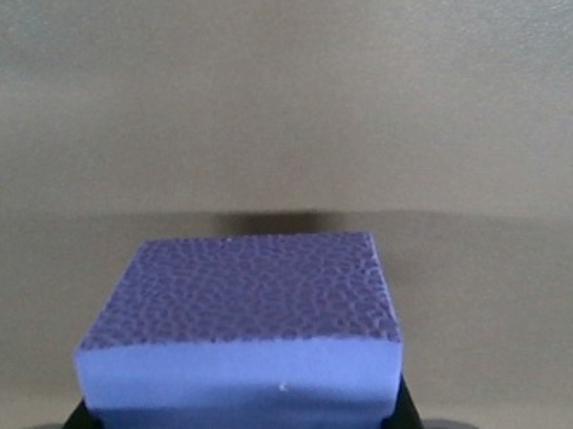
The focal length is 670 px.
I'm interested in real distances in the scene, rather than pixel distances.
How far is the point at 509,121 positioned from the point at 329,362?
100 millimetres

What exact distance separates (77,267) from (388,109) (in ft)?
0.352

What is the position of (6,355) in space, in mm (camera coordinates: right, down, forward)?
(-90, 45, 223)

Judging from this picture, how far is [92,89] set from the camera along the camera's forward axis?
19.4 cm

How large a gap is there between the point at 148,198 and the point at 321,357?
9.7 cm

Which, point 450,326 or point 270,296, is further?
point 450,326

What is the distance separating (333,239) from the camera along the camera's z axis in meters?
0.170

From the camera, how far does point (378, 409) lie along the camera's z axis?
0.129m

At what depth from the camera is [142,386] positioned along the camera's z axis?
0.416 feet

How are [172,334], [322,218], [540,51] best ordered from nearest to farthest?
[172,334] → [540,51] → [322,218]

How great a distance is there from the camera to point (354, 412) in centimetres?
12.9

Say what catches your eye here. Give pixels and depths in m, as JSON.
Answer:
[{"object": "purple block", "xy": [241, 372], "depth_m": 0.126}]

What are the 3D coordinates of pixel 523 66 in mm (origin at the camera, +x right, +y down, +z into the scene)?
(67, -41, 183)

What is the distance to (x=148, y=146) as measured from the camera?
0.199 meters

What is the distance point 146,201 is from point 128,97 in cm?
3.2

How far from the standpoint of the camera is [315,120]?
0.192 meters

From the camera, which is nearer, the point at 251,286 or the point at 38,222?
the point at 251,286

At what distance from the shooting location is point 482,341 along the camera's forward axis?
0.211 metres
